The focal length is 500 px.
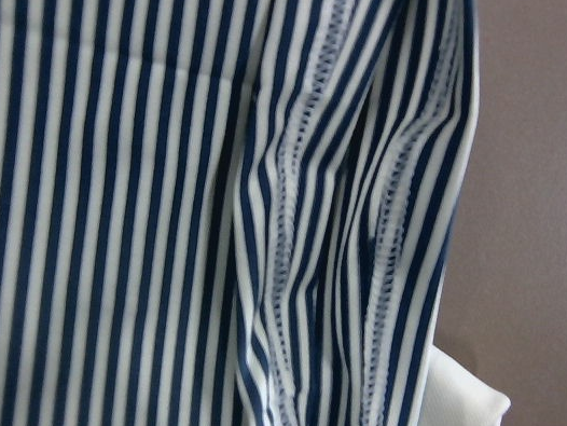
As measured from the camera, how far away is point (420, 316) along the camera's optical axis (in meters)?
0.14

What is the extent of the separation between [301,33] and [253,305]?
7.5cm

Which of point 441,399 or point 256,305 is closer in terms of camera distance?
point 256,305

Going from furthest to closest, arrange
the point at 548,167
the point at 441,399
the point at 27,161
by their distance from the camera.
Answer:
1. the point at 548,167
2. the point at 441,399
3. the point at 27,161

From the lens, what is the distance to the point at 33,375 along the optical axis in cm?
13.2

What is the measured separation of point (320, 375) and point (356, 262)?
1.47 inches

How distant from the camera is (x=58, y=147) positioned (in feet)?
0.42

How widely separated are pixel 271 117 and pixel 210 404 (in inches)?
3.33

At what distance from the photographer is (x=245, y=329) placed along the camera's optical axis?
0.439 ft

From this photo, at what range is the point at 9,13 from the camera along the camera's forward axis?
12.2 cm

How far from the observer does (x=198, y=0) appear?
0.430 ft

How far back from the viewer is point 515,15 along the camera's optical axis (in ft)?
0.55

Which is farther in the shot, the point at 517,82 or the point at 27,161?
the point at 517,82

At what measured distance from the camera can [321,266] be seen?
0.15 meters

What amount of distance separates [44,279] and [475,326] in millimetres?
141

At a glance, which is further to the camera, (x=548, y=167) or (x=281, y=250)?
(x=548, y=167)

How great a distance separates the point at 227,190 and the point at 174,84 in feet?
0.10

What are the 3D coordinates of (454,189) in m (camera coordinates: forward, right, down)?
(0.133, 0.046, -0.006)

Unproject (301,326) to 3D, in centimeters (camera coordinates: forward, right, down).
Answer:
(14.8, 0.5, 3.4)

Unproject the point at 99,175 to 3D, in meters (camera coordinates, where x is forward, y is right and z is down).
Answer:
(0.132, -0.049, -0.010)

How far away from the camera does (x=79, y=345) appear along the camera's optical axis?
0.443 ft

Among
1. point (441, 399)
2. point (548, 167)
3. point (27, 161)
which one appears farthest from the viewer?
point (548, 167)
